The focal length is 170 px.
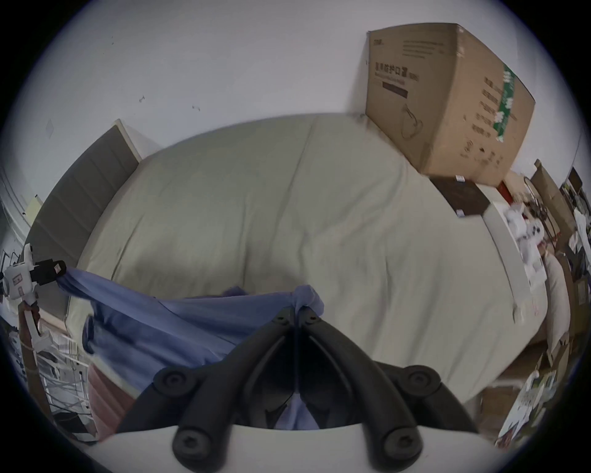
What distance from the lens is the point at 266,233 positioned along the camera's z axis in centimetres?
35.0

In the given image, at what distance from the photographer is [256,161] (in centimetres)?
51.6

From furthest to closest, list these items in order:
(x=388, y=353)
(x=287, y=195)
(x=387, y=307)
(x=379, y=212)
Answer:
1. (x=287, y=195)
2. (x=379, y=212)
3. (x=387, y=307)
4. (x=388, y=353)

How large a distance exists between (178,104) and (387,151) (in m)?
1.08

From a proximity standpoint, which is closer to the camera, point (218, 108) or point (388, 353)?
point (388, 353)

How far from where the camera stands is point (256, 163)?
509 mm

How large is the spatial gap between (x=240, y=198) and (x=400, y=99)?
2.160 ft

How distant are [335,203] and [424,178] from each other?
321mm

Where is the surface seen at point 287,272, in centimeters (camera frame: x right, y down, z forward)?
(-1.3, 6.2, 29.8)

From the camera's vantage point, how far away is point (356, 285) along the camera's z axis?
10.81 inches

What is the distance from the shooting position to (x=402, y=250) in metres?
0.30

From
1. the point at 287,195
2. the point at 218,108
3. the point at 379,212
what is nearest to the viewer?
the point at 379,212

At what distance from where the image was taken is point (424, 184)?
40.2 centimetres

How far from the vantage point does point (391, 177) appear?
421 millimetres

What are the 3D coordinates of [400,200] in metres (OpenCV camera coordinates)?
(0.256, -0.090, 0.371)

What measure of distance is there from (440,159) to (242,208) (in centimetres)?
60.2

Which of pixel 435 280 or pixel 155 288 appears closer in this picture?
pixel 435 280

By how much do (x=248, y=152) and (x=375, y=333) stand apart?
24.69 inches

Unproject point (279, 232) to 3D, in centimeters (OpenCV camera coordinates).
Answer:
(-3.2, -1.0, 34.9)

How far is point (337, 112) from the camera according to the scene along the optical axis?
2.545ft

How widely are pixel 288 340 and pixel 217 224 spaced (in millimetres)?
359

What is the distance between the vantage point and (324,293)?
10.72 inches

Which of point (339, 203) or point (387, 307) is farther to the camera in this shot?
point (339, 203)
